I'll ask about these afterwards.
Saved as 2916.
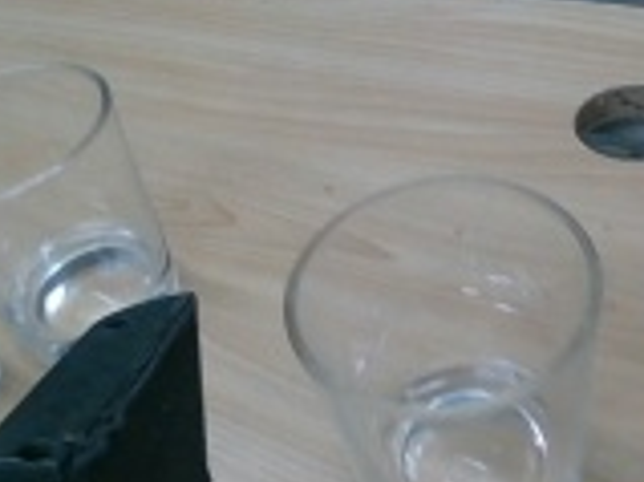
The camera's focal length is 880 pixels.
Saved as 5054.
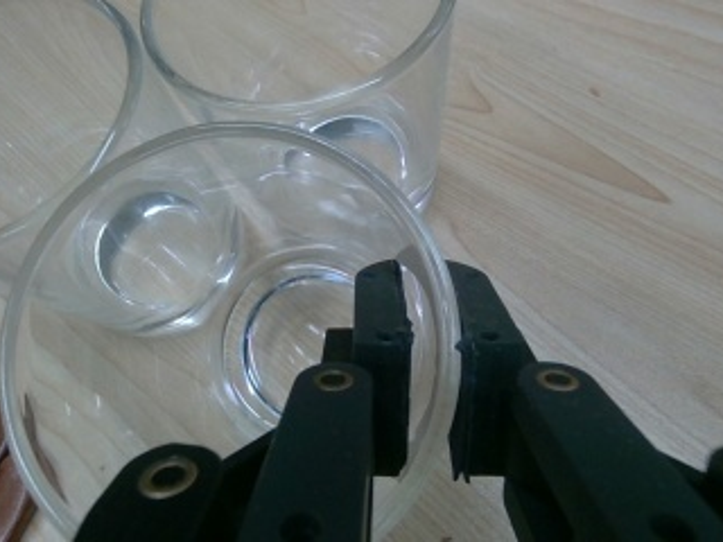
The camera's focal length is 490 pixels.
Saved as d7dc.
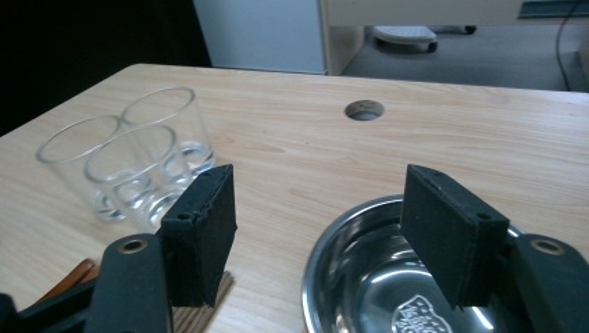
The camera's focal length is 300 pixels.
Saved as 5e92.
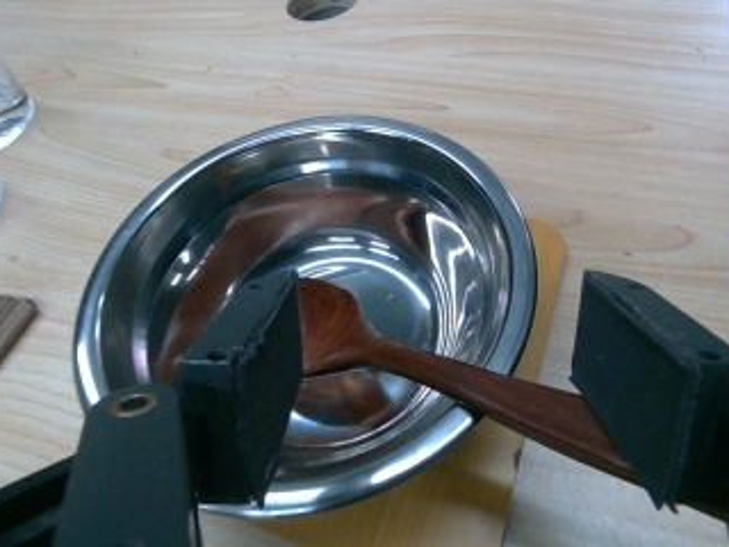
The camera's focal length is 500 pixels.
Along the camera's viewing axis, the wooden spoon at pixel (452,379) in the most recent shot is 10.7 cm out.
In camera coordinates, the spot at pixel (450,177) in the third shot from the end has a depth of 18.2 cm.
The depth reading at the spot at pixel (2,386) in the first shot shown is 31.9 cm.
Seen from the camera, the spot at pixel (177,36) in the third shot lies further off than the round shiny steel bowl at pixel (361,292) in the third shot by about 133.0 cm.
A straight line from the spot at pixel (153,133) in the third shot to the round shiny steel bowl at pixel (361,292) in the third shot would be 21.8 cm long.
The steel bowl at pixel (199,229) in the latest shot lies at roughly 18.6 cm from the camera.
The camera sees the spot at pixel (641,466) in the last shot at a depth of 7.5 cm.
